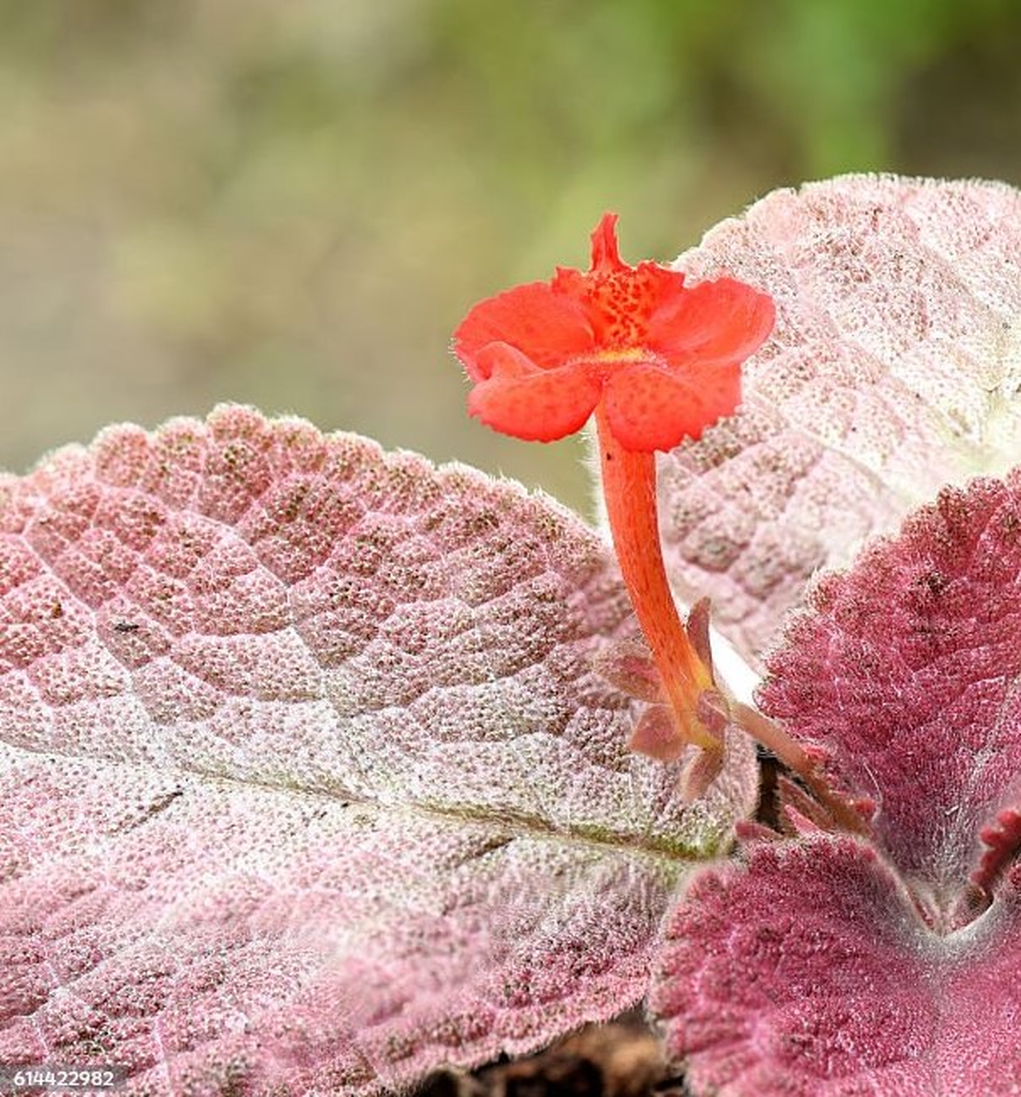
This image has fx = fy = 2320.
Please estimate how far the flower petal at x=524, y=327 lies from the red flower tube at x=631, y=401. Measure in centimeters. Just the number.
1.0

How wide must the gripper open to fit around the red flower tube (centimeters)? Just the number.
1.7

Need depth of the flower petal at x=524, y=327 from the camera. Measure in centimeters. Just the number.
15.3

